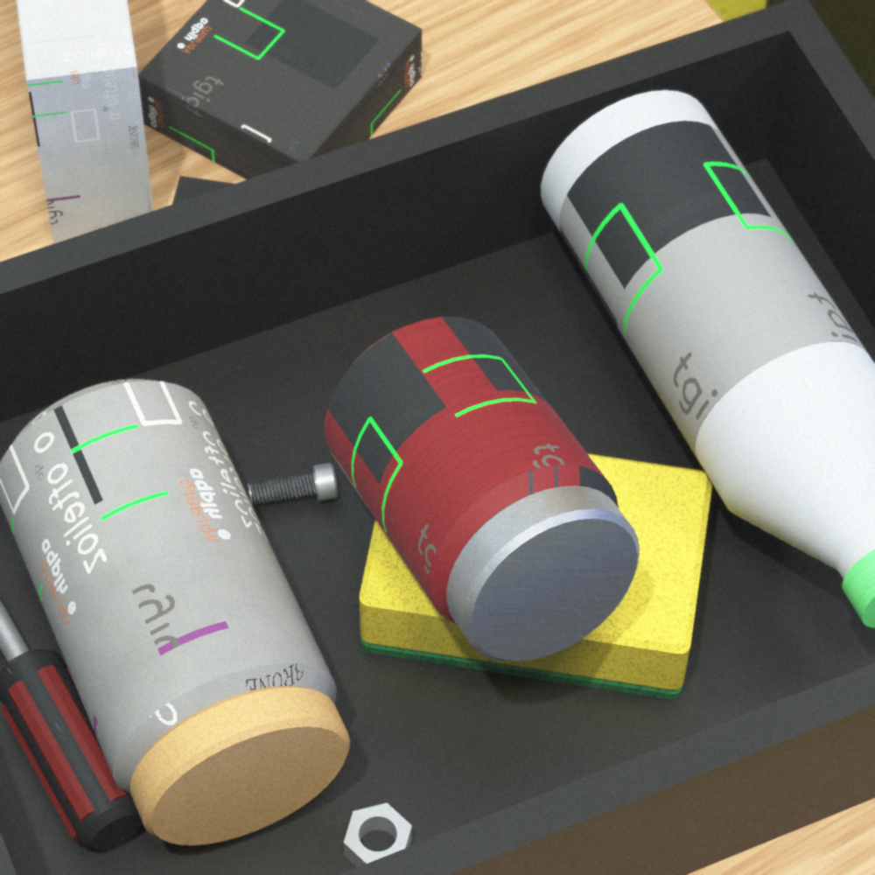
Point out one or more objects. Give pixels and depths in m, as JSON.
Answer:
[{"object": "box", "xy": [279, 80], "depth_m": 1.035}, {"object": "screwdriver", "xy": [62, 743], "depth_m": 0.890}]

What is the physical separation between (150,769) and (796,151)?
346 mm

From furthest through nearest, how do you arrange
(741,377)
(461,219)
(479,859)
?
1. (461,219)
2. (741,377)
3. (479,859)

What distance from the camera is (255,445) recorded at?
0.98 metres

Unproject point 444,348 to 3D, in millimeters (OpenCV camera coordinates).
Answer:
(2, -28, 880)

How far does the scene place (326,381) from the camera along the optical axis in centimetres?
99.5

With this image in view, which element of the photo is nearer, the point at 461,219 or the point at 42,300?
the point at 42,300

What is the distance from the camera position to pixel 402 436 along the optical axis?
2.835 feet

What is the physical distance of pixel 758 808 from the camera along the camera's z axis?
87.7 centimetres

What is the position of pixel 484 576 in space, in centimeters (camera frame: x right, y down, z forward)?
(1.4, 4.1, 83.1)

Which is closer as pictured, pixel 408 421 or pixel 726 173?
pixel 408 421

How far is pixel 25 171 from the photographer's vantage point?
104.8 centimetres

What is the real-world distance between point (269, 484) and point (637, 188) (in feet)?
0.53

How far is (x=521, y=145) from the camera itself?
0.98 metres

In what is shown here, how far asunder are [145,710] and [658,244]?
235mm

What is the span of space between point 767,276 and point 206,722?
23.9 centimetres

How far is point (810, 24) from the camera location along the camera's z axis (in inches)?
39.11

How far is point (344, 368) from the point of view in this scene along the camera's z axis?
3.275 ft
